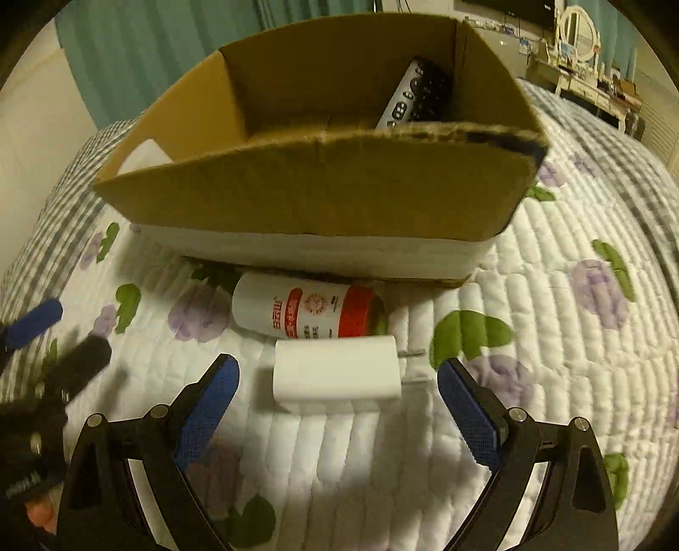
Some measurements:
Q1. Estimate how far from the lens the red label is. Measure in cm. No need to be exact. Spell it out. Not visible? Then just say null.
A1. thirteen centimetres

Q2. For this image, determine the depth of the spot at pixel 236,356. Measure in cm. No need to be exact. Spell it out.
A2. fourteen centimetres

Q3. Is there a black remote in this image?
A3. yes

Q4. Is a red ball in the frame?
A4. no

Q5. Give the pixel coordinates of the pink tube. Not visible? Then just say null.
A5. null

